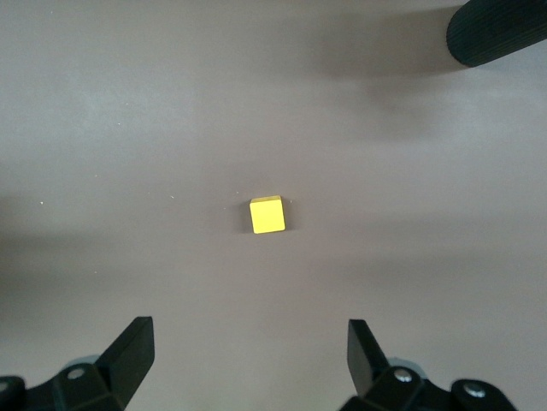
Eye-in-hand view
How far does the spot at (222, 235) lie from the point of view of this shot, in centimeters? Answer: 57.3 cm
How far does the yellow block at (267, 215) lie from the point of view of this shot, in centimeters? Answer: 51.7 cm
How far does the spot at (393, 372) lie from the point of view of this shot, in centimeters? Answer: 10.6 cm
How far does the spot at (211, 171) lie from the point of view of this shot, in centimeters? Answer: 55.2 cm
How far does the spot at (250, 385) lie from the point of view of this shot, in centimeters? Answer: 62.8 cm
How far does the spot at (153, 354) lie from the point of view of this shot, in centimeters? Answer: 15.6 cm
